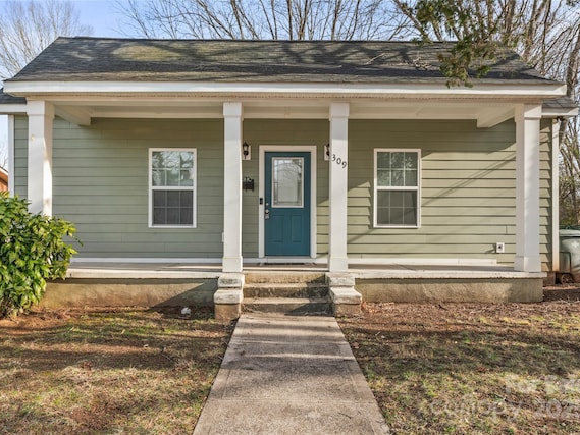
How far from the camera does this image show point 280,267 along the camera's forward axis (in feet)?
19.1

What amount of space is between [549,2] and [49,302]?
1469 centimetres

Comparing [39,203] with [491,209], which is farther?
[491,209]

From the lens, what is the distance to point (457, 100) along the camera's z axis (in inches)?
209

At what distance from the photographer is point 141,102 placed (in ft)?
17.3

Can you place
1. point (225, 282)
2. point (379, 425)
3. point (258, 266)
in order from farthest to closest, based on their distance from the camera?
point (258, 266), point (225, 282), point (379, 425)

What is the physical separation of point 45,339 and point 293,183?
416 cm

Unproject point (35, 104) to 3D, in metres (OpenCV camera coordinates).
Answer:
(-3.26, -1.45, 5.07)

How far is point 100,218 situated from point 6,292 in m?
2.40

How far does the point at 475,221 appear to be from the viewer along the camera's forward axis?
681 cm

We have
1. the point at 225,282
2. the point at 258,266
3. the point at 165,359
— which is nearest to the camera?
the point at 165,359

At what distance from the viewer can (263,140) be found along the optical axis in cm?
667

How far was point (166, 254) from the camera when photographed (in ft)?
21.8

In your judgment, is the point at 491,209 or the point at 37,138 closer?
the point at 37,138

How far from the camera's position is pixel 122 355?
3468 mm

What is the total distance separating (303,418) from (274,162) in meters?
4.81

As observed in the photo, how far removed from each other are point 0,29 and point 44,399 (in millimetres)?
22180

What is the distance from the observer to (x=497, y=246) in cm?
678

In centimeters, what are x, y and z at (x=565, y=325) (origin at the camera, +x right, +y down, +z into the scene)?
(299, 118, 439)

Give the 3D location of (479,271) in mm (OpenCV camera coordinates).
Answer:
(2587, 738, 5494)

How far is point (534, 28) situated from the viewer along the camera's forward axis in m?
12.0

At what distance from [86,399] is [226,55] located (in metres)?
5.25

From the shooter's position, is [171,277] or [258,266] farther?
[258,266]
